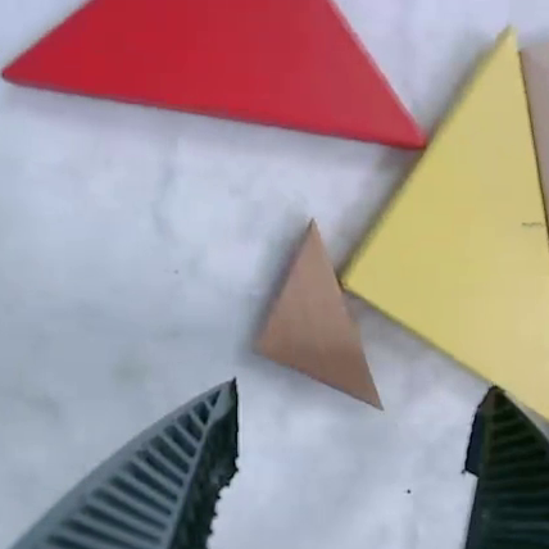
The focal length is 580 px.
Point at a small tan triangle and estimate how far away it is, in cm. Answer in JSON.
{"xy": [311, 318], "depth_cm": 13.8}
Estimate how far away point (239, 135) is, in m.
0.14
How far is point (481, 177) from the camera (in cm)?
13.1
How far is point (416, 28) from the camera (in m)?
0.14
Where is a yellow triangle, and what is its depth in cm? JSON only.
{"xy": [473, 241], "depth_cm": 13.3}
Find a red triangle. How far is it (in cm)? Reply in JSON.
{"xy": [212, 53], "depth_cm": 12.7}
